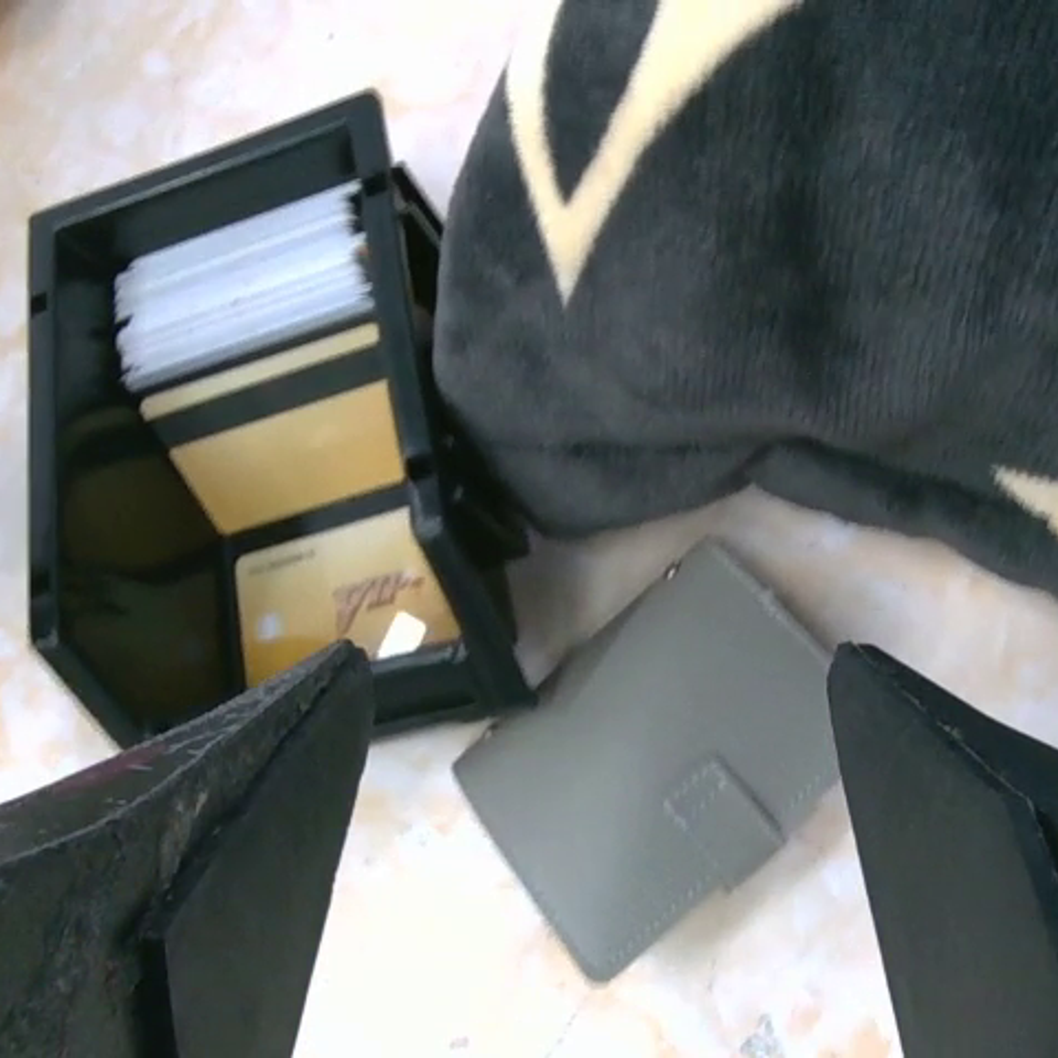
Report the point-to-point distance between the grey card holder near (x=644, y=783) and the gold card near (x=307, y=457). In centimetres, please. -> Around 15.7 cm.
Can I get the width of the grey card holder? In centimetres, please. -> Maybe 10.4 cm.
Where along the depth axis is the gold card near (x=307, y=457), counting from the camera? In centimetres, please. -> Roughly 31.8 cm from the viewpoint.
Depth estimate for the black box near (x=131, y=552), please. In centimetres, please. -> Its depth is about 28.4 cm.
